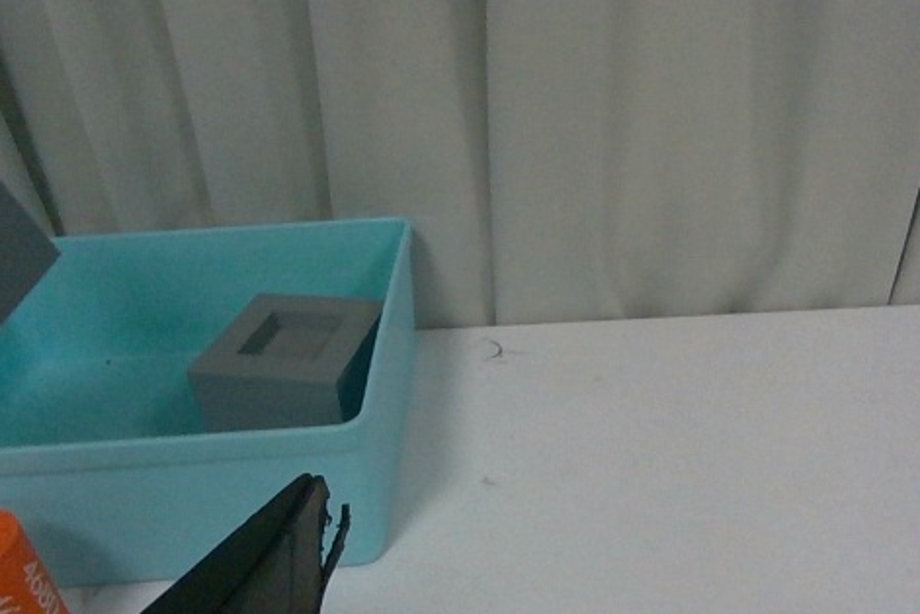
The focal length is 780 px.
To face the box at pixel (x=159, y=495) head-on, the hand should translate eight inches to the left and eight inches down.
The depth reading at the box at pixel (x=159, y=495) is fifteen inches.
